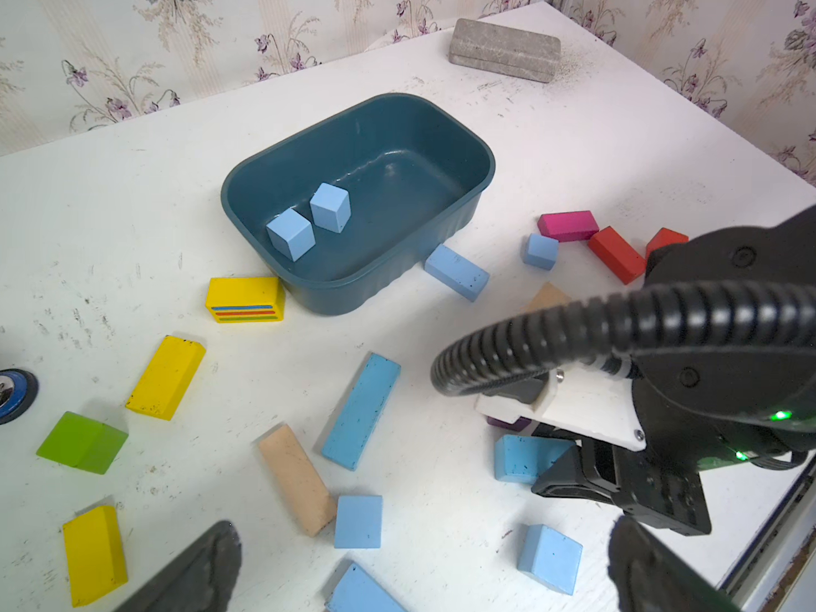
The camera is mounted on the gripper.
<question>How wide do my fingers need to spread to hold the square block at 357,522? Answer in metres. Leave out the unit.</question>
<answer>0.031</answer>
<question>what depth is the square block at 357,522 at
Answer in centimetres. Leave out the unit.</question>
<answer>24.8</answer>
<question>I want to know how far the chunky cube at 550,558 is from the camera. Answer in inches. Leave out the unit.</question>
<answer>9.8</answer>
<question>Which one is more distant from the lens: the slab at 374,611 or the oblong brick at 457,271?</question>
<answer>oblong brick</answer>
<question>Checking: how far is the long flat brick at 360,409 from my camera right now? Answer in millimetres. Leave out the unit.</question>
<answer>298</answer>
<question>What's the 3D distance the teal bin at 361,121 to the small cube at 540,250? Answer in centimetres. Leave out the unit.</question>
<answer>23.2</answer>
